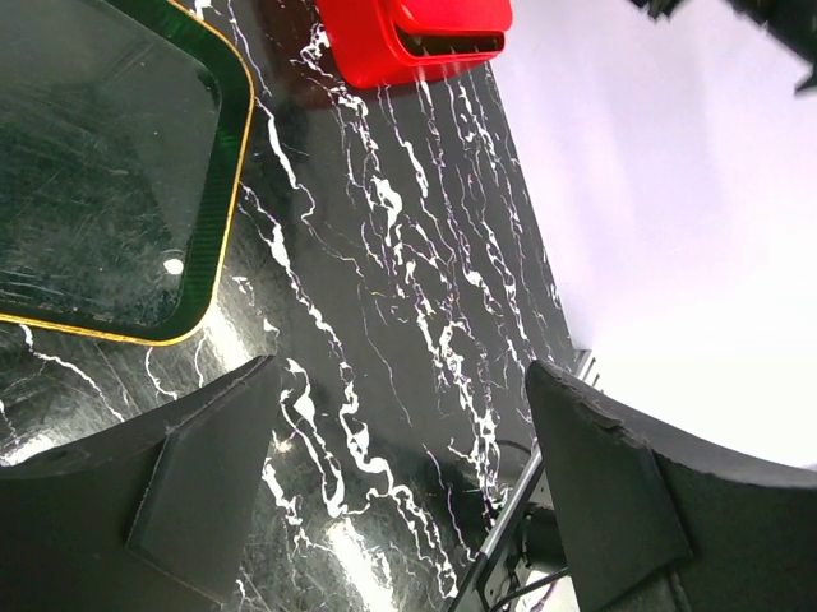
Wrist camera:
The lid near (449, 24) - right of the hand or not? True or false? true
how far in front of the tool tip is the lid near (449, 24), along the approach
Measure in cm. 33.3
